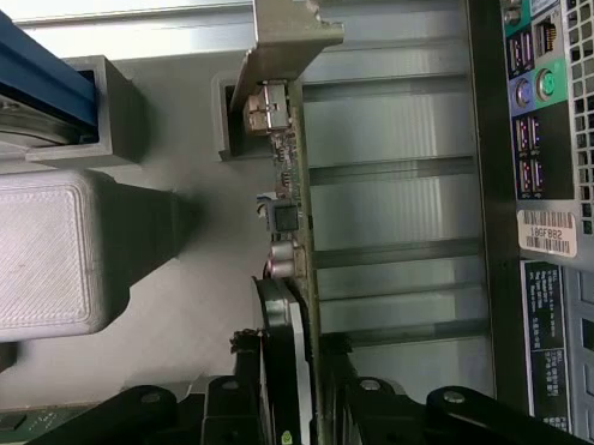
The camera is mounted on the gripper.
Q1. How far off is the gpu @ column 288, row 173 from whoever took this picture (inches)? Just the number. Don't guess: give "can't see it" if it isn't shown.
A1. 5.9

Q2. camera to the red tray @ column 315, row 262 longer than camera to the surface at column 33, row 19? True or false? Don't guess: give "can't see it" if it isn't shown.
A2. can't see it

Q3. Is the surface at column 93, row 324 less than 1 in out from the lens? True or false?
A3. False

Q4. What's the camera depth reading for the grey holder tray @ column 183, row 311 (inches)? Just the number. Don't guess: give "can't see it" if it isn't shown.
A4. 8.6

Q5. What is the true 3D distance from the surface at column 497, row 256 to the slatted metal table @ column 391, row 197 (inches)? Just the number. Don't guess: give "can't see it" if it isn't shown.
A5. 2.1

